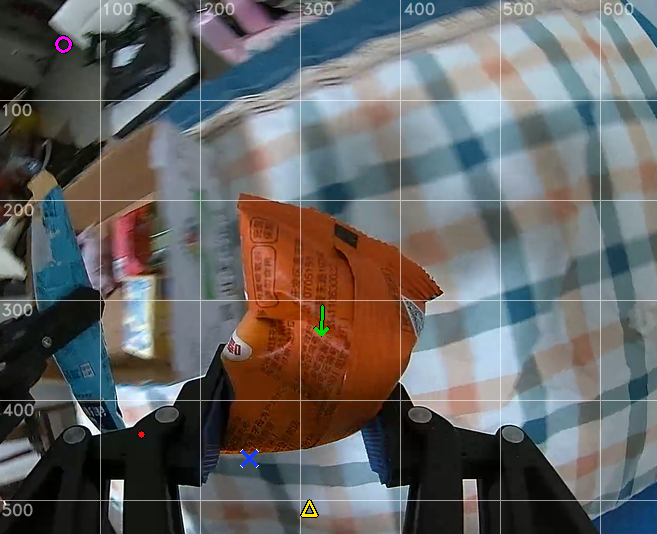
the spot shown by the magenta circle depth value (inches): 91
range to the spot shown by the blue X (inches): 13
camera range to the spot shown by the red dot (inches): 2
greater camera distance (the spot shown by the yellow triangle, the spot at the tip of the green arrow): spot shown by the yellow triangle
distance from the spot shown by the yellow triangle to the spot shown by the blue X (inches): 4
